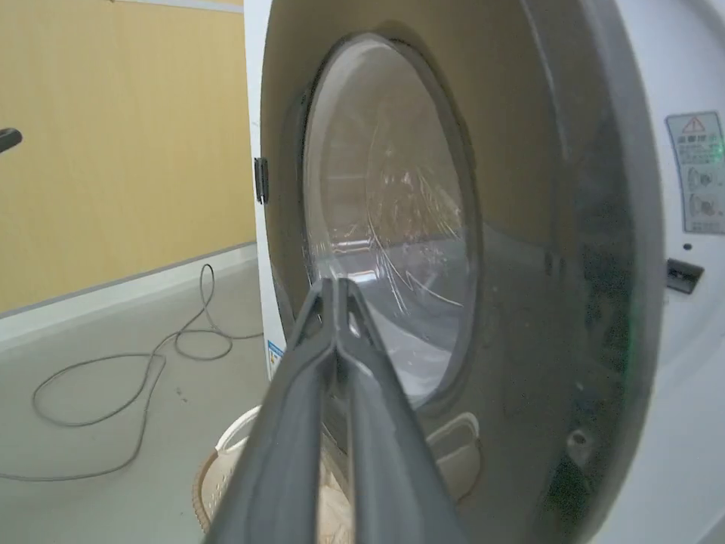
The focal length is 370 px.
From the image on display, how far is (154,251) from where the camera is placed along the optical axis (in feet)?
3.46

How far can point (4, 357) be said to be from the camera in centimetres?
79.0

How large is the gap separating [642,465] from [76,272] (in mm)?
1168

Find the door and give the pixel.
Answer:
(526, 226)

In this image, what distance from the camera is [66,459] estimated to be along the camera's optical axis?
0.59 m

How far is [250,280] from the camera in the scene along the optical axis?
46.77 inches

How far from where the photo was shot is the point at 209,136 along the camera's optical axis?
3.389 ft

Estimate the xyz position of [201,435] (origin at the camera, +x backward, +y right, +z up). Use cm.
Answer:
(-66.8, -30.2, -30.7)

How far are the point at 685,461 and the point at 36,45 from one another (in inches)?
46.47

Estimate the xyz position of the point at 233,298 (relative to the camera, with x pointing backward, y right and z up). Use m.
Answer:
(-1.082, -0.387, -0.080)

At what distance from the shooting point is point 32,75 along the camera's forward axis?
2.277 ft

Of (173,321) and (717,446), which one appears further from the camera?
(173,321)

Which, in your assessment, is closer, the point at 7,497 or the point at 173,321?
the point at 7,497

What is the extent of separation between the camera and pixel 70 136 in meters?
0.79

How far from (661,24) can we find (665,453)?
0.32 metres

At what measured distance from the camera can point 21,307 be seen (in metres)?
0.84

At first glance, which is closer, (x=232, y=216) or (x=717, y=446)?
(x=717, y=446)

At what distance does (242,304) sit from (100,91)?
0.64 meters
